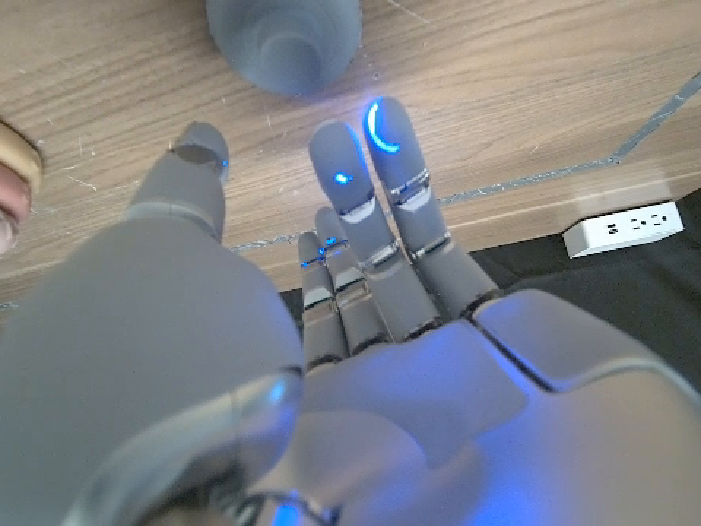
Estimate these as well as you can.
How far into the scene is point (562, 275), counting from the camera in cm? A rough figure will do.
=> 56 cm.
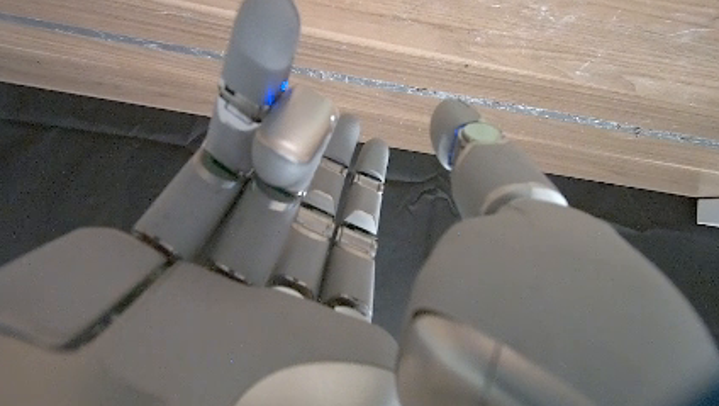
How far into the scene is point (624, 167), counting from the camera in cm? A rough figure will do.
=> 61 cm.
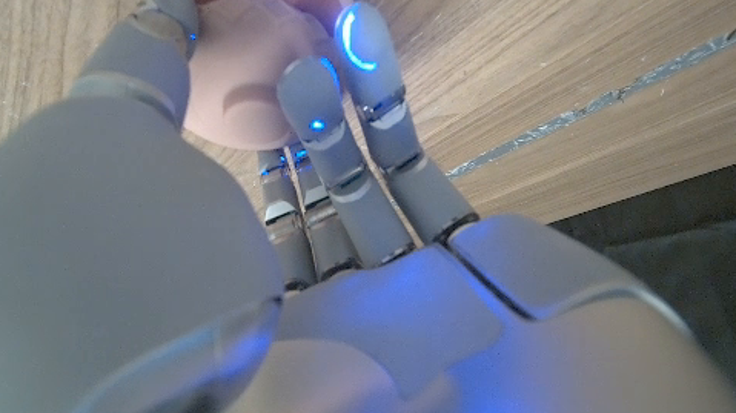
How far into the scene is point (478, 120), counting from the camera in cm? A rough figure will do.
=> 27 cm.
